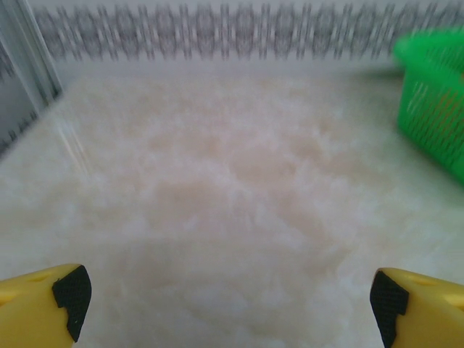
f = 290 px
how far is the green basket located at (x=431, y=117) off the gripper centerline, left or right?

right by 20.7 centimetres

How much approach distance remains between the fingertips and the green basket?

about 22.0 centimetres

